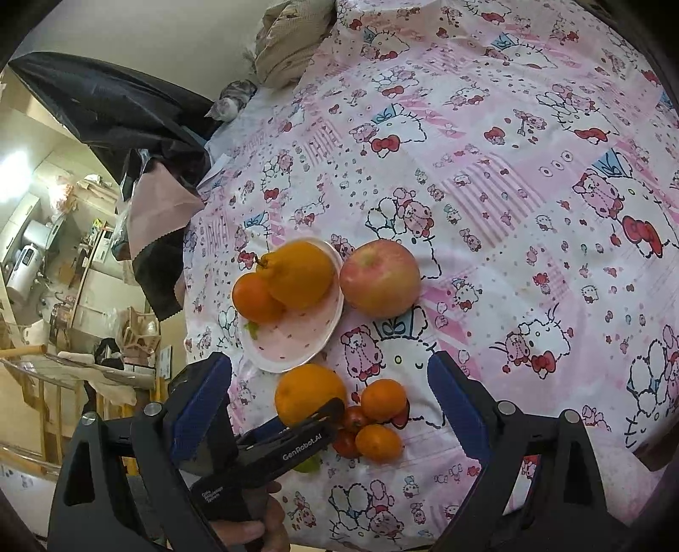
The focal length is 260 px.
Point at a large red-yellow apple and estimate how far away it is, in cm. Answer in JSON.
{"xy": [380, 274], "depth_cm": 24.0}
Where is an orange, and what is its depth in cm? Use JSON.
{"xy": [305, 388], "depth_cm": 25.2}
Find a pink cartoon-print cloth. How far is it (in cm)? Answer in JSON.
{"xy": [505, 139], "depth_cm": 23.3}
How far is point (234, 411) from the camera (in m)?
0.362
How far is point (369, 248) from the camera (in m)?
0.265
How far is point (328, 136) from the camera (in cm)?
46.6
